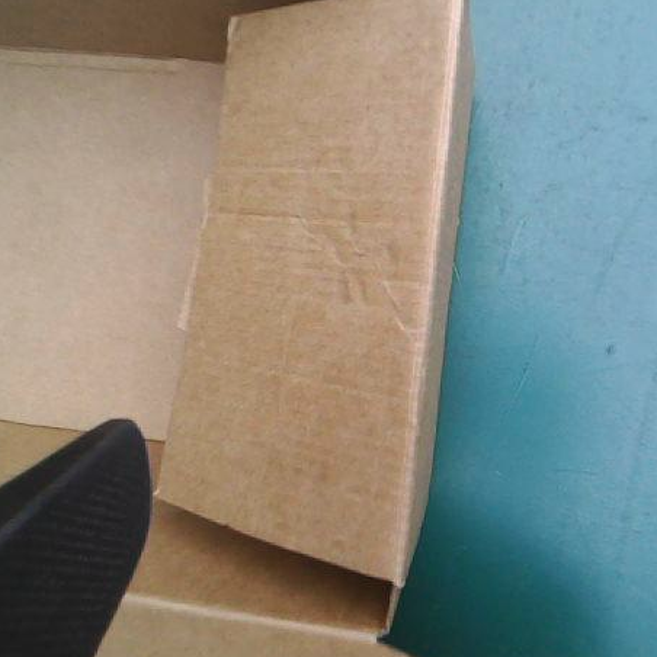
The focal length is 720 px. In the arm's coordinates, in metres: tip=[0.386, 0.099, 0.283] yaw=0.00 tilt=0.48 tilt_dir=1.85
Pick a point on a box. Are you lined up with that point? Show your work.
Box: at (130, 159)
Spot straight below the gripper: (466, 405)
Gap right in the image ≈ -0.156 m
Gap up in the image ≈ 0.111 m
Image right, in the arm's axes = (cos(yaw), sin(yaw)) = (cos(0.00), sin(0.00)) = (1.000, 0.000)
Image up, in the arm's axes = (-sin(yaw), cos(yaw)) = (0.000, 1.000)
Move = gap right · image right + gap up · image up = -0.156 · (1.000, 0.000) + 0.111 · (0.000, 1.000) = (-0.156, 0.111) m
Goal = tip + move = (0.386, 0.099) + (-0.156, 0.111) = (0.230, 0.210) m
Length of the move = √((-0.156)² + 0.111²) = 0.191 m
Lined up (within 0.02 m)? 0.191 ≥ 0.02, so no
